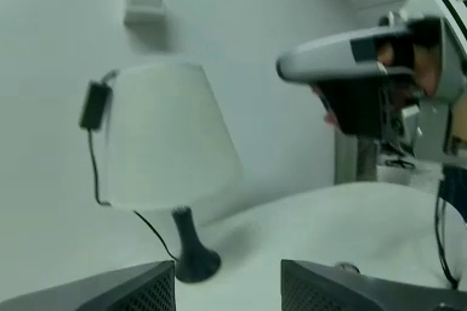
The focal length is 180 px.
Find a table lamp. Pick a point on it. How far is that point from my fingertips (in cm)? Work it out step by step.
Where the fingertips would meet: at (246, 258), depth ≈ 11.0 cm
Table lamp: at (172, 154), depth ≈ 21.1 cm
Ahead = object depth - fingertip depth = 21.1 - 11.0 = 10.1 cm
Right of the fingertips ≈ -8.1 cm
Down from the fingertips ≈ -7.6 cm
Total distance = √(ahead² + right² + down²) = √(10.1² + (-8.1)² + (-7.6)²) = 15.0 cm
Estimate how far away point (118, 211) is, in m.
0.359
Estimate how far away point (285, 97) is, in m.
0.675
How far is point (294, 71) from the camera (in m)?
0.129
